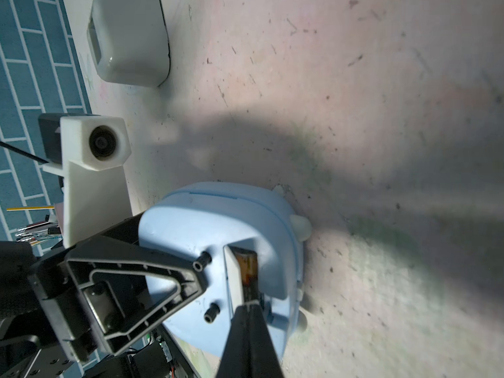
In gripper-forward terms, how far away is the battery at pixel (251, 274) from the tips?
The forward distance from the fingertips along the gripper's axis to the battery at pixel (251, 274) is 12 mm.
